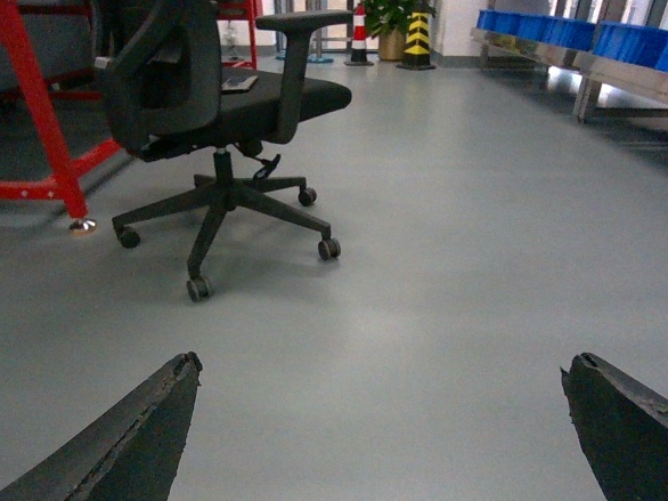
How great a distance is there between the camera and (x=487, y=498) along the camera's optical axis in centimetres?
67.7

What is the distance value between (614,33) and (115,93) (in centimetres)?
216.1

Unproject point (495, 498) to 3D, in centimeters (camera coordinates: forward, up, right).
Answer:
(67.7, -37.4, 24.3)

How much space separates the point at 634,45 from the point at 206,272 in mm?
2018

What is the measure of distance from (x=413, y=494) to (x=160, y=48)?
0.952 metres

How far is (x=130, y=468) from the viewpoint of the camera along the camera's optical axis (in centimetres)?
7.7

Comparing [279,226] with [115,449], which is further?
[279,226]

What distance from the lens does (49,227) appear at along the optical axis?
1.450 m

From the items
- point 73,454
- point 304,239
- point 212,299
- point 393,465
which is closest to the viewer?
point 73,454

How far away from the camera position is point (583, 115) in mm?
2540

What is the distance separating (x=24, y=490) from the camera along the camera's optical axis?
0.065m

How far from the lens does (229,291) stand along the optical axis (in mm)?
1142

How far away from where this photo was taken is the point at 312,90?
116.7 cm

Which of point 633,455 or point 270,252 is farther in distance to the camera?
point 270,252

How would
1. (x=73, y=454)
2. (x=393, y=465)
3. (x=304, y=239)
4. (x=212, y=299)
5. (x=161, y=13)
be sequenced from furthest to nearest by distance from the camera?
(x=304, y=239) > (x=212, y=299) > (x=161, y=13) > (x=393, y=465) > (x=73, y=454)

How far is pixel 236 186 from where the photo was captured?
129.8 cm

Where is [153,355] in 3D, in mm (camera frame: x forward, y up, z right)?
(945, -218, -375)

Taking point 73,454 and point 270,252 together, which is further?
point 270,252

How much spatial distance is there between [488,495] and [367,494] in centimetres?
18.3

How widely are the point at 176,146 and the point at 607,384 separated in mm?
1172

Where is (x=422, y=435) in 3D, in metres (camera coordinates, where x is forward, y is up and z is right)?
(0.775, -0.317, 0.151)

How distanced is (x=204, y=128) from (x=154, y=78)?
6.83 inches

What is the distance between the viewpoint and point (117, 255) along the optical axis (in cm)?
130.2
